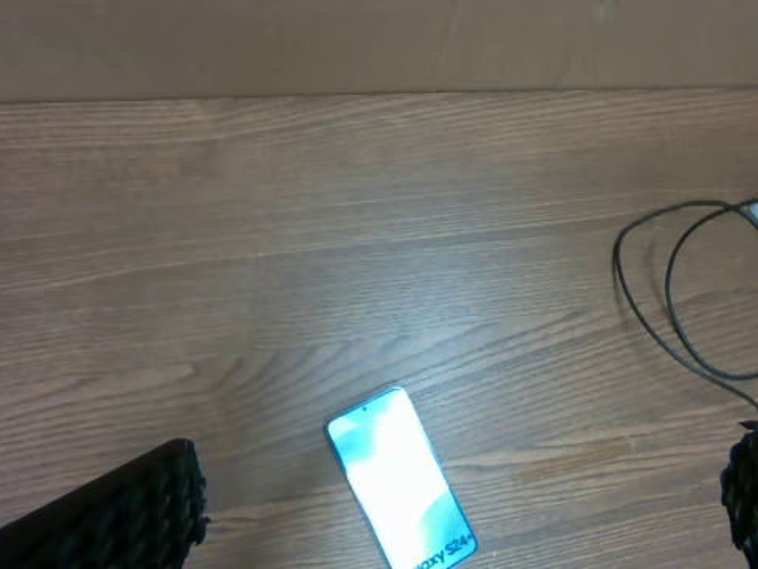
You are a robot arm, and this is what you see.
Along the gripper's pointing direction, the phone at (x=382, y=449) lies ahead of the fingertips by 267mm.
Taken left-right from the claw, the phone at (x=382, y=449) is located 58mm to the left.
